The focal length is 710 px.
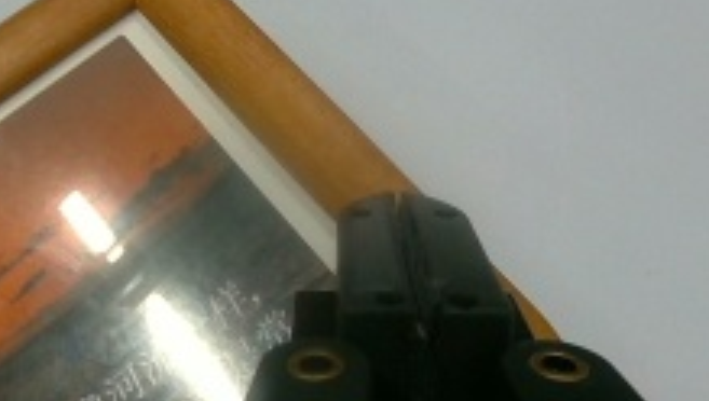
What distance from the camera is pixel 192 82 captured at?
132 millimetres

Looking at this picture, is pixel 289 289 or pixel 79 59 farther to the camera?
pixel 79 59

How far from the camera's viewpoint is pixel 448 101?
21.2 centimetres

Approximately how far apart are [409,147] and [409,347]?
0.421 ft

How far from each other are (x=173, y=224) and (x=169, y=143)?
0.016m

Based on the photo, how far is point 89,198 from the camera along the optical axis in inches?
4.88

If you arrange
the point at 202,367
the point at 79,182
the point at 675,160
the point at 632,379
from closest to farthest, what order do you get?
the point at 202,367 → the point at 79,182 → the point at 632,379 → the point at 675,160

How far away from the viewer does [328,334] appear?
0.284 feet

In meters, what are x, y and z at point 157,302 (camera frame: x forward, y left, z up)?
(0.117, 0.033, -0.017)

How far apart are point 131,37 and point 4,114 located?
2.8cm

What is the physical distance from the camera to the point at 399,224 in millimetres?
98

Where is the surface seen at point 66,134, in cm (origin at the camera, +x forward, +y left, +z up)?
(12.9, 5.4, 1.2)

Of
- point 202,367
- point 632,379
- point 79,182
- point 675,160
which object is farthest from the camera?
point 675,160

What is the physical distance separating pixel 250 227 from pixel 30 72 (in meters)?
0.057

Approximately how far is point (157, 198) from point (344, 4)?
0.127 m

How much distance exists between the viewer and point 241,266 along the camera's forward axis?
111mm

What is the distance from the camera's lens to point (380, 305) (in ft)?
0.257

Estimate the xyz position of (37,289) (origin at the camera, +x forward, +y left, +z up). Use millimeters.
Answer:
(118, 55, -15)

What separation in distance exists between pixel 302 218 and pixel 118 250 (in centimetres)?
3.8

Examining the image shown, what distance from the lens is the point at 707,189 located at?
0.208m

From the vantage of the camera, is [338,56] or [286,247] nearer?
[286,247]

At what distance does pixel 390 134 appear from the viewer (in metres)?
0.203

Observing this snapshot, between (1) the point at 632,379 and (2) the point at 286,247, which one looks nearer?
(2) the point at 286,247
